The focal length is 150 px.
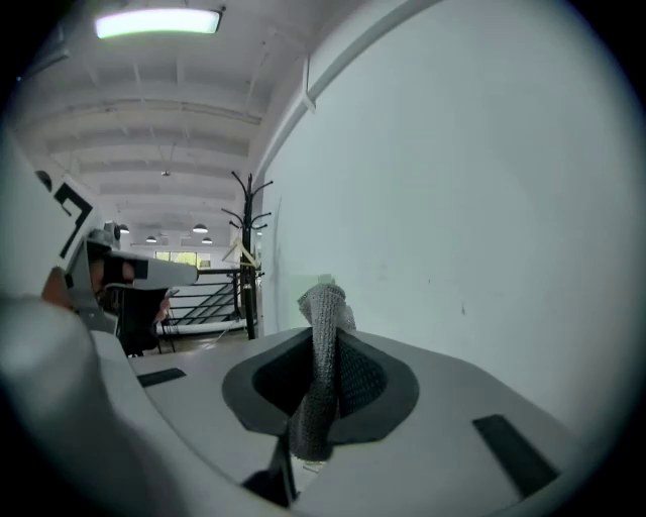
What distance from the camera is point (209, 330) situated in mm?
1804

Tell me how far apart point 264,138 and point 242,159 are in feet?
6.781

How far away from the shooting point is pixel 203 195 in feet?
14.863

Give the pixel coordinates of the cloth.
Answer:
(319, 374)

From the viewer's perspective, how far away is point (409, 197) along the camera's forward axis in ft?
1.124

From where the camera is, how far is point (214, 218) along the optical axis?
469.0 centimetres

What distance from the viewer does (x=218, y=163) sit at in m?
3.390

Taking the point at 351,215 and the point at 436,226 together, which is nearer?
the point at 436,226

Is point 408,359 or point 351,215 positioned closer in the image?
point 408,359

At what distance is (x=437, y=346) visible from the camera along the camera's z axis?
0.273 m

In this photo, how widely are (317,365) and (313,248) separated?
61.8 centimetres

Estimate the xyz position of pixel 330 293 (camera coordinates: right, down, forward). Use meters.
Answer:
(0.005, 0.027, 0.108)

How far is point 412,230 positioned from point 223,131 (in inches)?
153.50

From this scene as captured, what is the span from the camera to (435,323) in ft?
0.936

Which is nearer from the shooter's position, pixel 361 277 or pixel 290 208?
pixel 361 277

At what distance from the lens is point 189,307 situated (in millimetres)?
2167

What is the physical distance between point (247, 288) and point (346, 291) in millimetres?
709

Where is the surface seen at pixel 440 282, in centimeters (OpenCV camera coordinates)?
(25.5, 5.7, 28.5)
